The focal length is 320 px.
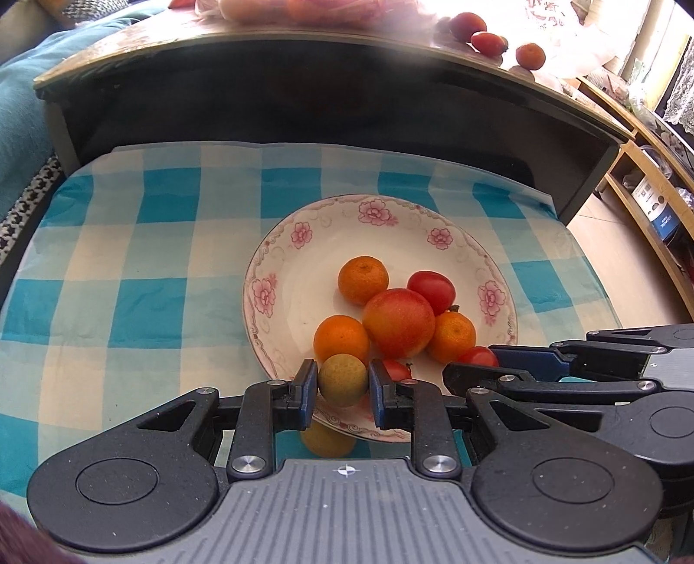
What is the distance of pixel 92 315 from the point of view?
18.2cm

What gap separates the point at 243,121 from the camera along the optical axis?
238 mm

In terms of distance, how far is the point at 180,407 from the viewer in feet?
0.280

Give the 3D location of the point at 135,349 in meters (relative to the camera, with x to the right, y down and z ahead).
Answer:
(-0.140, 0.037, 0.180)

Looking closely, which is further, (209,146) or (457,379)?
(209,146)

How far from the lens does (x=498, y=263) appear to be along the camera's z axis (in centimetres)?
27.9

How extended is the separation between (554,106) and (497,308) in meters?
0.223

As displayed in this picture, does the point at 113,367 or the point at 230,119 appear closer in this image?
the point at 113,367

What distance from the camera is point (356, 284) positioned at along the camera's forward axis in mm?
208

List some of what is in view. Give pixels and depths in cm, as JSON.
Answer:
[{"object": "dark table", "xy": [303, 65], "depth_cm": 20.1}, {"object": "yellow-green fruit", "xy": [342, 378], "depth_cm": 14.5}, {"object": "red cherry tomato", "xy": [477, 356], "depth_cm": 16.7}, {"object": "big red-orange fruit", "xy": [398, 322], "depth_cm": 18.3}]

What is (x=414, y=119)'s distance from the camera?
26.3 centimetres

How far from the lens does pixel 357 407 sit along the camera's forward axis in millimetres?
168

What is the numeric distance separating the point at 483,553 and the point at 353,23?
0.969 feet

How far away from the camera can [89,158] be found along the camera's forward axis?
8.54 inches

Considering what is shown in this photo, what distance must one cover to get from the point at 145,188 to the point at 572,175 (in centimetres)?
50.0

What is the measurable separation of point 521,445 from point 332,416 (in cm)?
11.0

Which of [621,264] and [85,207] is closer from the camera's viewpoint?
[85,207]

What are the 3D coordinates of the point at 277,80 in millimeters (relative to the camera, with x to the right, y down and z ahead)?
(-55, -169, 212)
